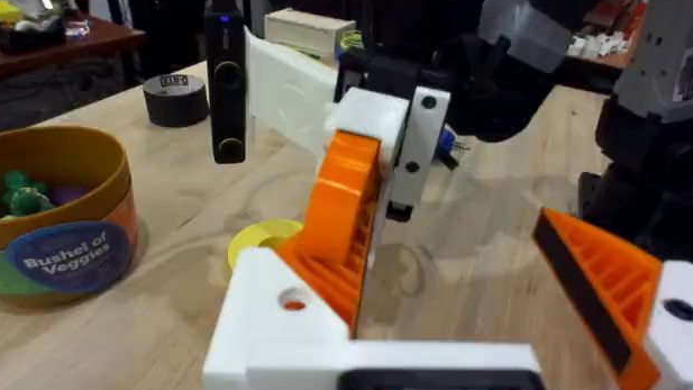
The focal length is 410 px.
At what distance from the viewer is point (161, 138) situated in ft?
1.826

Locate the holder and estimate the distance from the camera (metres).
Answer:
[256, 235], 0.391 metres

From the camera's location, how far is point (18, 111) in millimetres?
2408

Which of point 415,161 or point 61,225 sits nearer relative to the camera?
point 415,161

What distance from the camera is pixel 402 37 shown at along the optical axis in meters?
0.292

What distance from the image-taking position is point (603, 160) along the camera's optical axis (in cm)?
61.1

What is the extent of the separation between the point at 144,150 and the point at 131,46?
0.908m

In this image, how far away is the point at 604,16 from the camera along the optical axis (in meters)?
1.633

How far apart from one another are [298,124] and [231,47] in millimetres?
75

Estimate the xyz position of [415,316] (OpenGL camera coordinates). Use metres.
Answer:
(0.058, -0.103, -0.348)

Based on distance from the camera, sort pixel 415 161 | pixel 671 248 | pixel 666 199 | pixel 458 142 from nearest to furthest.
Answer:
pixel 415 161 < pixel 666 199 < pixel 671 248 < pixel 458 142

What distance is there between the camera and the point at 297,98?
0.892 ft

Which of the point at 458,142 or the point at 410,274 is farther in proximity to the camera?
the point at 458,142

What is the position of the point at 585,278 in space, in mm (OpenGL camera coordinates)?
(76, -27, -130)

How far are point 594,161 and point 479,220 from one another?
27.0 centimetres

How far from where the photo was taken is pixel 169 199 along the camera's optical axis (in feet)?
1.475

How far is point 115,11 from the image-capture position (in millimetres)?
2077

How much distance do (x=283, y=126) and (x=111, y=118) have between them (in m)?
0.424
